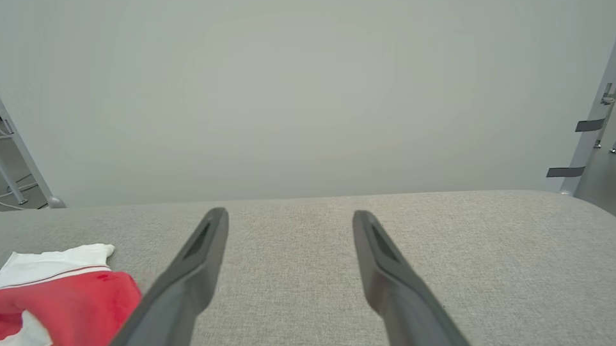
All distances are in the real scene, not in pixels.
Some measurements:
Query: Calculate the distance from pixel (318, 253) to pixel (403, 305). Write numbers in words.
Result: twenty-seven centimetres
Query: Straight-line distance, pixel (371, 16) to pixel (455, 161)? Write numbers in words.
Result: thirty-one centimetres
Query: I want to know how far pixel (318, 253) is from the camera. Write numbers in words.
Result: thirty-three centimetres
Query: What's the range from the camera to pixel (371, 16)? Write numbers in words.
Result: fifty-two centimetres
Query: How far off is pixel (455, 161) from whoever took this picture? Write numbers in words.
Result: sixty-three centimetres
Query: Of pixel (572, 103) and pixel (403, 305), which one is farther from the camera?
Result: pixel (572, 103)
